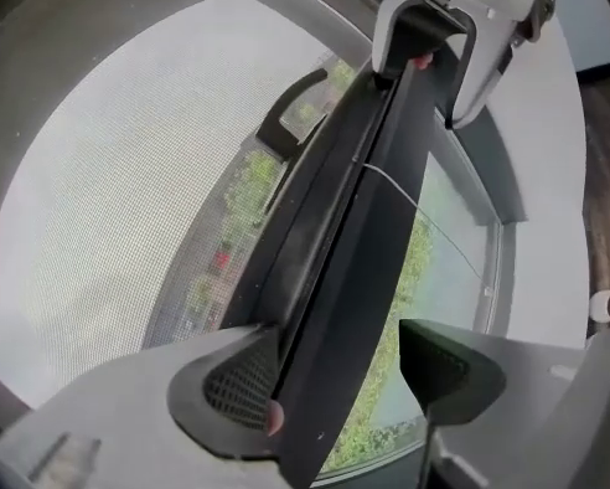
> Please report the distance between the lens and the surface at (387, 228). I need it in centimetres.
13.9
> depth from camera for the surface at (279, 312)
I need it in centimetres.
11.8
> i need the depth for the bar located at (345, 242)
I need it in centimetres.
12.7
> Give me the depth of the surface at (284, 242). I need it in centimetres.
12.2
